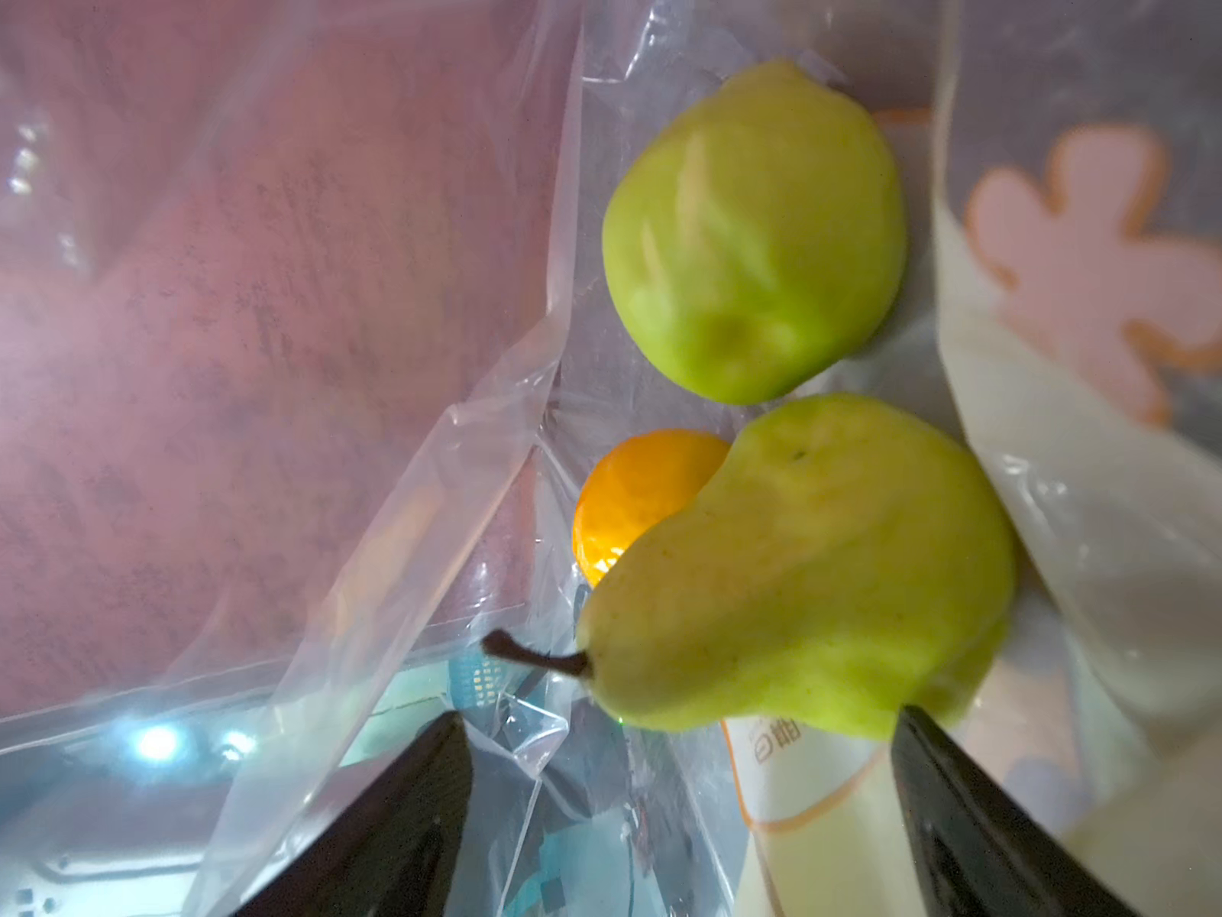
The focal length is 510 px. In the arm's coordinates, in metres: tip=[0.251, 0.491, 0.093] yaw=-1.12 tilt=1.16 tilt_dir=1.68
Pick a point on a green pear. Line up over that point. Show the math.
Green pear: at (808, 571)
Going straight down, the gripper lands at: (839, 690)
Gap right in the picture ≈ -0.002 m
Gap up in the picture ≈ 0.026 m
Picture right, in the arm's axes = (cos(yaw), sin(yaw)) = (cos(-1.12), sin(-1.12)) = (0.436, -0.900)
Picture up, in the arm's axes = (-sin(yaw), cos(yaw)) = (0.900, 0.436)
Move = gap right · picture right + gap up · picture up = -0.002 · (0.436, -0.900) + 0.026 · (0.900, 0.436) = (0.023, 0.013) m
Target = tip + move = (0.251, 0.491) + (0.023, 0.013) = (0.274, 0.504) m
Length of the move = √(0.023² + 0.013²) = 0.026 m
Already lined up (within 0.02 m)? 0.026 ≥ 0.02, so no
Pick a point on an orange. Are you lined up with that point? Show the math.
Orange: at (640, 490)
Going straight down, the gripper lands at: (839, 690)
Gap right in the picture ≈ -0.077 m
Gap up in the picture ≈ 0.026 m
Picture right, in the arm's axes = (cos(yaw), sin(yaw)) = (cos(-1.12), sin(-1.12)) = (0.436, -0.900)
Picture up, in the arm's axes = (-sin(yaw), cos(yaw)) = (0.900, 0.436)
Move = gap right · picture right + gap up · picture up = -0.077 · (0.436, -0.900) + 0.026 · (0.900, 0.436) = (-0.010, 0.081) m
Target = tip + move = (0.251, 0.491) + (-0.010, 0.081) = (0.241, 0.572) m
Length of the move = √((-0.010)² + 0.081²) = 0.082 m
Lined up (within 0.02 m)? 0.082 ≥ 0.02, so no
